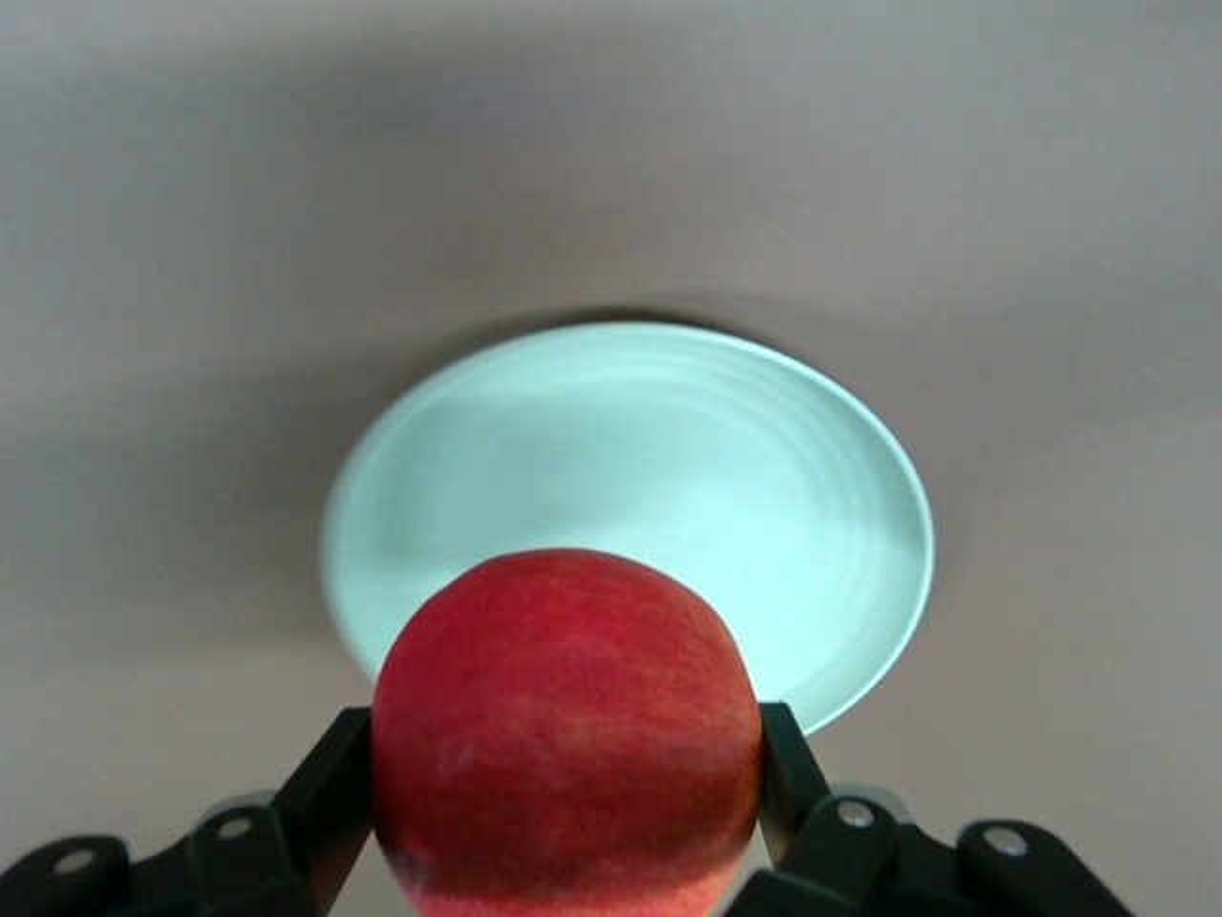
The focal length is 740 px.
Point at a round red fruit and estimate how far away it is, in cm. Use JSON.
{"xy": [564, 726], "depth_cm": 11.8}
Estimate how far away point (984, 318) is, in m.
0.244
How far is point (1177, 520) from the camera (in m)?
0.290
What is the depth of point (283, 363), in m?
0.255
